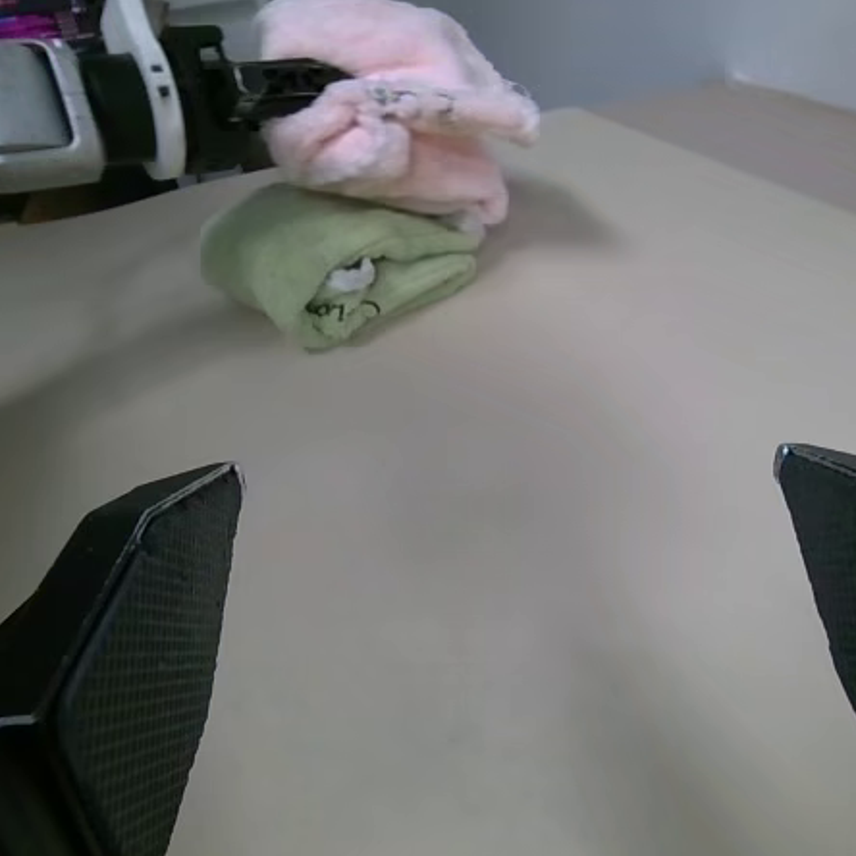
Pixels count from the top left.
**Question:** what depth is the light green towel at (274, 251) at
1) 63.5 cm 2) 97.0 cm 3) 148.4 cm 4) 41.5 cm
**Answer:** 4

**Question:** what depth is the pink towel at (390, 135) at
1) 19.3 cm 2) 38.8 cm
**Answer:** 2

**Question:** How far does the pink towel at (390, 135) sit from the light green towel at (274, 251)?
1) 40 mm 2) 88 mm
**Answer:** 2

